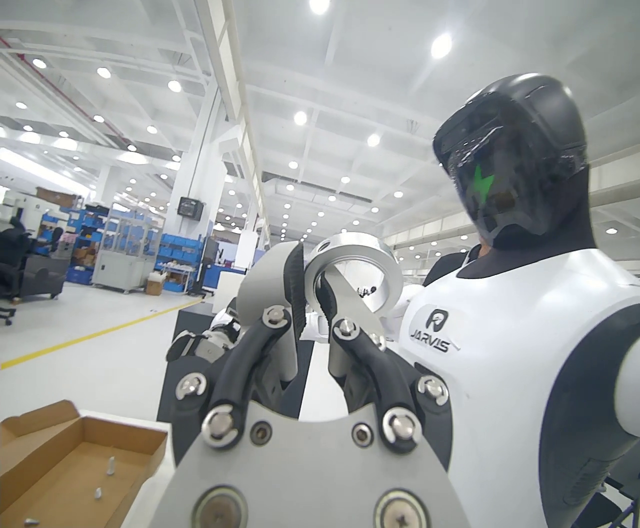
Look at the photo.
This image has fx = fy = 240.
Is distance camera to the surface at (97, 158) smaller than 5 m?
No.
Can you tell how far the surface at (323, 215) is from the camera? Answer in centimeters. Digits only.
816.8
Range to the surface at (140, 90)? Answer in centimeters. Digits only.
509.0
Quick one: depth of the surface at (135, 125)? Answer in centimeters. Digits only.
610.5
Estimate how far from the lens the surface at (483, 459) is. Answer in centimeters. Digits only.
22.4
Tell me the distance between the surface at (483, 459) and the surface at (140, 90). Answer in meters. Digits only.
7.607
